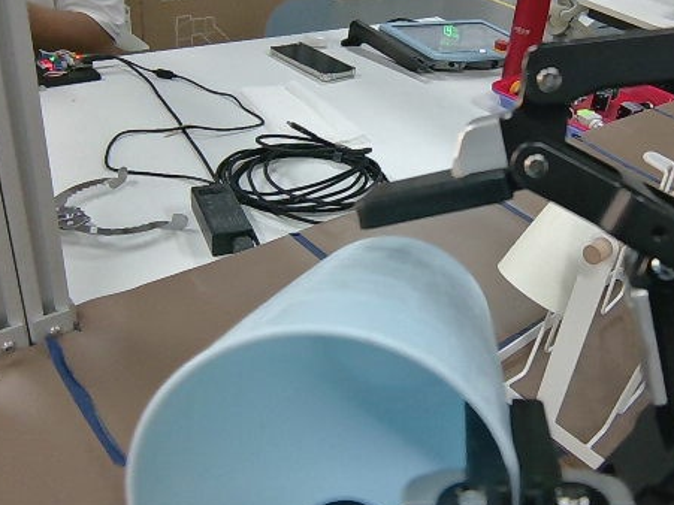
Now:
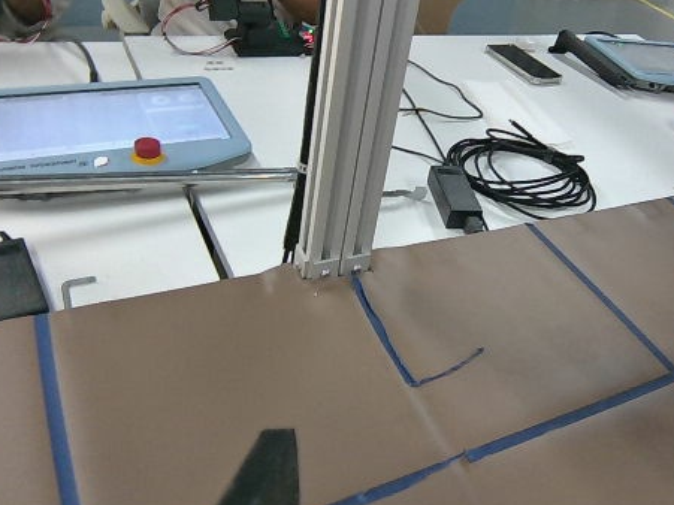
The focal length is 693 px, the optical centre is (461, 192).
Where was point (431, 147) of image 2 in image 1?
[198, 166]
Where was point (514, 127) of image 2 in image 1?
[295, 130]
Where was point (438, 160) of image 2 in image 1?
[206, 180]
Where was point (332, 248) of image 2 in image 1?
[9, 314]
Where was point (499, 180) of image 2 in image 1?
[277, 189]
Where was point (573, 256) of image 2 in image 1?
hidden
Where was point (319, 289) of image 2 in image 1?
[2, 367]
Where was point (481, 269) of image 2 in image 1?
[230, 298]
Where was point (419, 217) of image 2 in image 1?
[179, 249]
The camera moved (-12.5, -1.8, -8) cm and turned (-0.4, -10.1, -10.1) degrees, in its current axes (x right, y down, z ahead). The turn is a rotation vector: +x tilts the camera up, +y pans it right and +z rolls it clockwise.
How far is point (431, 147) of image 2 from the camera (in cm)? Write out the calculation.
Same point in image 1: (198, 166)
Lens distortion: small
Without the rotation = (198, 166) rotated by (0.4, 10.1, 10.1) degrees = (338, 129)
Disparity in x = 338 - 431 = -93 px
Pixels from centre = 338 - 461 = -123 px
Depth = (focal length * move right - pixels from centre * move ahead) / disparity = (693 * (-12.5) - (-123) * (-8)) / (-93) = (-8662.5 - 984) / (-93) = -9646.5 / (-93) = 103.7 cm
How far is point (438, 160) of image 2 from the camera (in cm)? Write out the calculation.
Same point in image 1: (206, 180)
Lens distortion: small
Without the rotation = (206, 180) rotated by (0.4, 10.1, 10.1) degrees = (343, 144)
Disparity in x = 343 - 438 = -95 px
Pixels from centre = 343 - 461 = -118 px
Depth = (focal length * move right - pixels from centre * move ahead) / disparity = (693 * (-12.5) - (-118) * (-8)) / (-95) = (-8662.5 - 944) / (-95) = -9606.5 / (-95) = 101.1 cm
